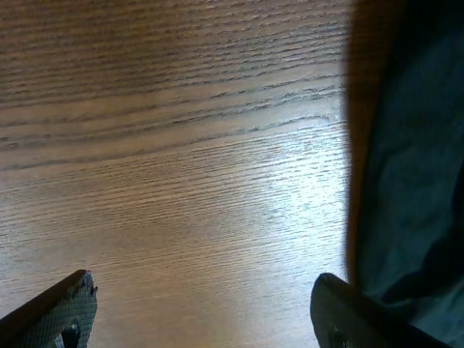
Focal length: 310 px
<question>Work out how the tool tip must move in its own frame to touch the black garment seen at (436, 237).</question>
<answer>0.126 meters right, then 0.030 meters down, then 0.068 meters forward</answer>
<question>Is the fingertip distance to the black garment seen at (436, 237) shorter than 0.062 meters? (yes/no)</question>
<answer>no</answer>
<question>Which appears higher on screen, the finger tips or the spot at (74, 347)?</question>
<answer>the finger tips</answer>
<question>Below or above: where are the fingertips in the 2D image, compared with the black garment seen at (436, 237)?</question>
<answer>below</answer>
